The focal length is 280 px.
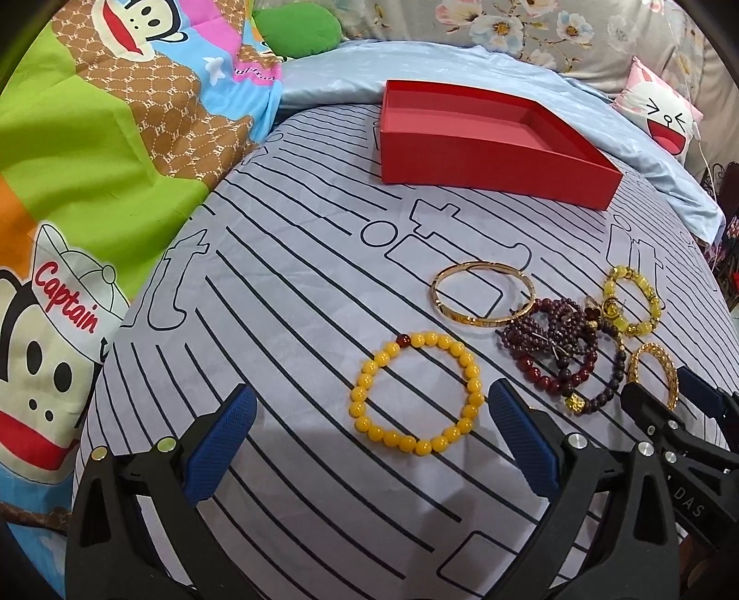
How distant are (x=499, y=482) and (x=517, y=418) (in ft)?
0.155

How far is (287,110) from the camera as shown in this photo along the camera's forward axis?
0.379 m

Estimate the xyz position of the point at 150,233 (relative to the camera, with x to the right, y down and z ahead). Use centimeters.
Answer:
(-20.6, -6.3, 20.3)

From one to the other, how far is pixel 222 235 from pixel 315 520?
8.05 inches

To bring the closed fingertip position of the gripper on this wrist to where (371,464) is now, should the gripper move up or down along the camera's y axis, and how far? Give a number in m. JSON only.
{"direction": "down", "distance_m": 0.039}

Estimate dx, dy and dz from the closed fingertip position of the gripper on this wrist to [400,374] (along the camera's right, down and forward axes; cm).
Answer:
(1.6, 0.2, 0.7)

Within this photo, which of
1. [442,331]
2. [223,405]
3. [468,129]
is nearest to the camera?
[223,405]

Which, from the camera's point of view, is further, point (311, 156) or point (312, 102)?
point (312, 102)

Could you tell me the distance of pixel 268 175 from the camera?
249 millimetres

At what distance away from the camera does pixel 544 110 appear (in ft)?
0.953

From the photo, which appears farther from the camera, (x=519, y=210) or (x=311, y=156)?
(x=311, y=156)

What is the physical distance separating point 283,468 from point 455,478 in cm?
7.9

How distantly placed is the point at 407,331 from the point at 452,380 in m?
0.036

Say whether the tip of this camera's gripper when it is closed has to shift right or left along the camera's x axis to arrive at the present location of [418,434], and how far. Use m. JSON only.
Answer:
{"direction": "right", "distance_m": 0.023}

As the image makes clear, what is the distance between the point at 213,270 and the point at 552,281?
23.8 centimetres

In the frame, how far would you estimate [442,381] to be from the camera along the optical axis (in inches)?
5.29

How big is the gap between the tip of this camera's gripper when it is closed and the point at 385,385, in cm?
1.1

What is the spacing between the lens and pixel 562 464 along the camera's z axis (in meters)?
0.057

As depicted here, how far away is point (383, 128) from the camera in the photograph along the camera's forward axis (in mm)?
198

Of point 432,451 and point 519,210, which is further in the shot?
point 519,210

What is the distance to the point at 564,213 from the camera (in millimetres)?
208

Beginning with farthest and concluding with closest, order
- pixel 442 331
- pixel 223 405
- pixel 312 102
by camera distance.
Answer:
pixel 312 102, pixel 442 331, pixel 223 405

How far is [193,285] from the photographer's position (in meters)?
0.173

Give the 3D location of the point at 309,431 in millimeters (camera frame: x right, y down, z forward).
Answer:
(-28, 62, 122)

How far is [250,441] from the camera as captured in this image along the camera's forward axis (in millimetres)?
117

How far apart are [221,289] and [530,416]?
18.4 centimetres

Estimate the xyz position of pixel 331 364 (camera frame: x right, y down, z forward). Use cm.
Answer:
(-1.9, 3.3, 14.1)
